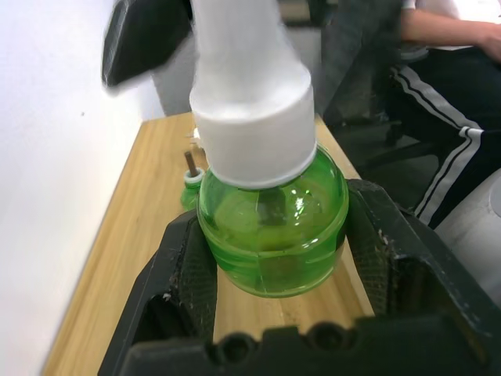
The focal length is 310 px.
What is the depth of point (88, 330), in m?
0.26
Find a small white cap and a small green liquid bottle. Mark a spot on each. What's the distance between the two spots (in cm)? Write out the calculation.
Small white cap: pixel (251, 98), depth ≈ 6.1 cm
Small green liquid bottle: pixel (275, 239), depth ≈ 7.6 cm
Difference in the image plane ≈ 3.1 cm
Depth difference = 7.6 − 6.1 = 1.5 cm
Distance = √(difference in the image plane² + depth difference²) = √(3.1² + 1.5²) = 3.4 cm
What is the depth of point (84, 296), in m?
0.29
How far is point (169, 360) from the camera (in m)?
0.06
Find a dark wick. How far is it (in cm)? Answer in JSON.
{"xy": [192, 166], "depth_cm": 29.4}
